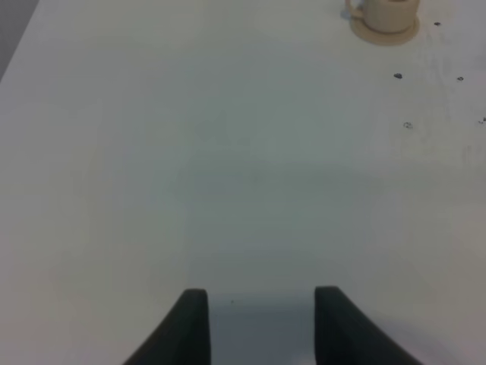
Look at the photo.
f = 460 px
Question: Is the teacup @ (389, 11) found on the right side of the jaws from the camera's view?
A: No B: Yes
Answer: B: Yes

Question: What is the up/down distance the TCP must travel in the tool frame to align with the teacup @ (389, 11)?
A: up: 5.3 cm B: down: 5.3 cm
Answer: A: up: 5.3 cm

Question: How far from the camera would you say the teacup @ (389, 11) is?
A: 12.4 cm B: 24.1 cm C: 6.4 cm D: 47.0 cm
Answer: D: 47.0 cm

